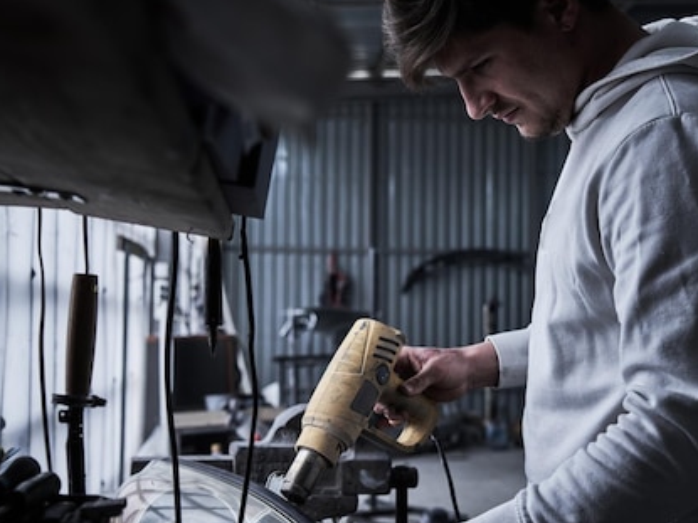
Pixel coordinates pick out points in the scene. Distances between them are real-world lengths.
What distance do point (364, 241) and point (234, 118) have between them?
942 cm

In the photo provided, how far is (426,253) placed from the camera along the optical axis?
32.9 feet

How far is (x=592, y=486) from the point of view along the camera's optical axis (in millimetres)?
905

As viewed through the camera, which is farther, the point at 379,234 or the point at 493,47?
the point at 379,234

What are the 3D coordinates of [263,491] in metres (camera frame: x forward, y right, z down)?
(1.36, -0.13, 0.34)

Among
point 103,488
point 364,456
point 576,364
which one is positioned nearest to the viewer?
point 576,364

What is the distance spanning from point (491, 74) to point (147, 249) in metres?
4.45

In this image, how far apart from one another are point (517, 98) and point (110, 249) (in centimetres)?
327

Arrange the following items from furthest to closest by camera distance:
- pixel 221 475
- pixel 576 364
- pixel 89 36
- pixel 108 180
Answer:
pixel 221 475 > pixel 576 364 > pixel 108 180 > pixel 89 36

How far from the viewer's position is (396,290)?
10.0 m

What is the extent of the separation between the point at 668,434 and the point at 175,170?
57 cm

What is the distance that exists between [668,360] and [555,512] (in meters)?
0.19

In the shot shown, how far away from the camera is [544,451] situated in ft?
3.79

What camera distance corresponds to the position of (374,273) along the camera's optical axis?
392 inches

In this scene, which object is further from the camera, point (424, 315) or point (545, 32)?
point (424, 315)

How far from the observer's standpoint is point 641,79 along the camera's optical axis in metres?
1.06

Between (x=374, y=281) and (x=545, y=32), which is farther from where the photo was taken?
(x=374, y=281)

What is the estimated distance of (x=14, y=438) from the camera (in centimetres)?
268

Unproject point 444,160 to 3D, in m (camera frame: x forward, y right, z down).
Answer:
(10.15, 1.07, -1.13)

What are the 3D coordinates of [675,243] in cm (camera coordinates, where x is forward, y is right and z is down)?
(90, 33, -2)

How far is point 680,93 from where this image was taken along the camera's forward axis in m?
1.00

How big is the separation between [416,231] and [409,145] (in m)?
0.96

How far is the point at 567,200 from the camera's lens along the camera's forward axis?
3.63 feet
